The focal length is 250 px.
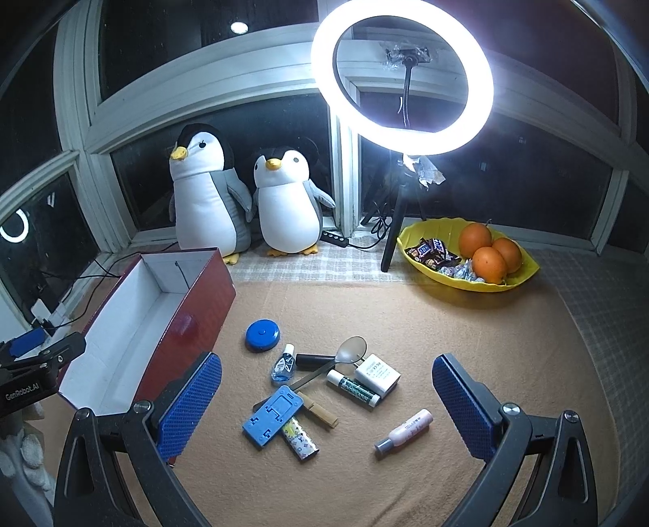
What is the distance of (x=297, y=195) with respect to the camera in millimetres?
434

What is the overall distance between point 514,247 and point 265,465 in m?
0.538

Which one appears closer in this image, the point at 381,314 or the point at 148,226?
the point at 381,314

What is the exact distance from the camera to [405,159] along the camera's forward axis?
0.366 metres

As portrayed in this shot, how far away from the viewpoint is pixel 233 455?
0.751 feet

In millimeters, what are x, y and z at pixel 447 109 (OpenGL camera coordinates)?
(240, 341, -364)

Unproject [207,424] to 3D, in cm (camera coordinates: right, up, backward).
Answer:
(-15.1, -18.3, -25.7)

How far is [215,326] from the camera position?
354mm

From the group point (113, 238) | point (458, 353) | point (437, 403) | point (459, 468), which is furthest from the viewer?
point (113, 238)

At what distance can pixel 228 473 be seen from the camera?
211 mm

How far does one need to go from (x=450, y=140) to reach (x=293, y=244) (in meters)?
0.338

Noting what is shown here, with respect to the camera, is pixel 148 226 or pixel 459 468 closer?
pixel 459 468

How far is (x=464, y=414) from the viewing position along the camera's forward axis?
0.074 metres

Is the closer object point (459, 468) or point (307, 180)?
point (459, 468)

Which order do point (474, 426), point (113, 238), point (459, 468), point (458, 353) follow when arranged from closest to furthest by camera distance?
point (474, 426), point (459, 468), point (458, 353), point (113, 238)

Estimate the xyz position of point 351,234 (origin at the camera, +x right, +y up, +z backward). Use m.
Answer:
(0.057, 0.105, -0.553)

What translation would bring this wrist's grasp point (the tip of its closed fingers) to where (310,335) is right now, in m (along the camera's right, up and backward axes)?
(-0.023, -0.042, -0.231)

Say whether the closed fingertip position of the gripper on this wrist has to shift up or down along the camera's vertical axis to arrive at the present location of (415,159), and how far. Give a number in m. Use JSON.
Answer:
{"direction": "up", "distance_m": 0.235}

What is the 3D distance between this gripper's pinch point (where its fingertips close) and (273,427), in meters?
0.185

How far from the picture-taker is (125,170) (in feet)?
1.653

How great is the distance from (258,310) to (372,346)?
0.193 meters

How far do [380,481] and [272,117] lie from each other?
625mm

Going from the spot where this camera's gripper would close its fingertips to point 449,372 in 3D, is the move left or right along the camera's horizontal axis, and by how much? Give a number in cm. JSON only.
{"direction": "right", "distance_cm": 5.0}

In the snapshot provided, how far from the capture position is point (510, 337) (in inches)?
12.54

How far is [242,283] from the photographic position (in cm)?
45.4

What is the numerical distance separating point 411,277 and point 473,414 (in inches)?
15.37

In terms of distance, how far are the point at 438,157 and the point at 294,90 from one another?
1.075ft
